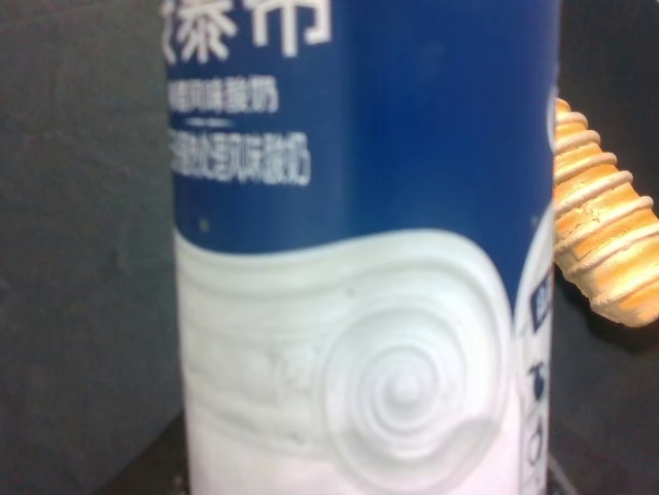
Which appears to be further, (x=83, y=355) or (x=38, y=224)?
(x=38, y=224)

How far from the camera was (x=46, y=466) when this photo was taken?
0.275m

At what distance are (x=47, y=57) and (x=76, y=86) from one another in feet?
0.095

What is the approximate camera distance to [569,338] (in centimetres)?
32.8

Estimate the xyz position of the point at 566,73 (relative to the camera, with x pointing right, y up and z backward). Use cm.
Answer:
(15.7, 11.6, -40.9)

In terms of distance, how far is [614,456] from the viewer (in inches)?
11.90

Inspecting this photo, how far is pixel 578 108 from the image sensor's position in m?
0.396

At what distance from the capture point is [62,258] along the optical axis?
1.052ft

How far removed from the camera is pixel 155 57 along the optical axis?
1.285 ft

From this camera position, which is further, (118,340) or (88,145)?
(88,145)

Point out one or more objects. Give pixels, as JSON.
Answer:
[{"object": "bottle", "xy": [360, 258]}]

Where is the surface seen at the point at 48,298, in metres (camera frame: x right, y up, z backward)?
(-0.138, -0.023, -0.310)

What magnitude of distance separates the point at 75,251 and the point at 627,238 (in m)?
0.277

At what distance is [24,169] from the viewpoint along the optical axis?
1.120 ft

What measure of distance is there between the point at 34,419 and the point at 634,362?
0.968ft

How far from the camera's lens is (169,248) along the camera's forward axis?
33.2 centimetres

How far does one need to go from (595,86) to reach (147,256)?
30.1cm
